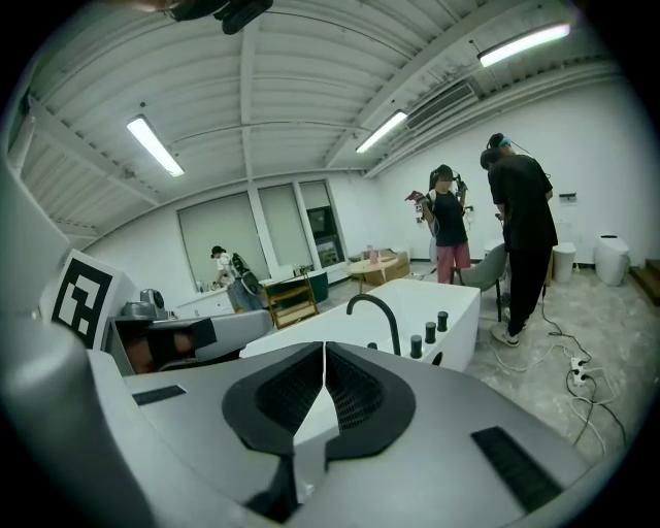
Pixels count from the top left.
Checking: how far is the black arched faucet from my camera right now? 0.45 m
Measure the straight-line distance from point (398, 279) to point (400, 155). 2.92 m
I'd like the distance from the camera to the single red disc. not in the image
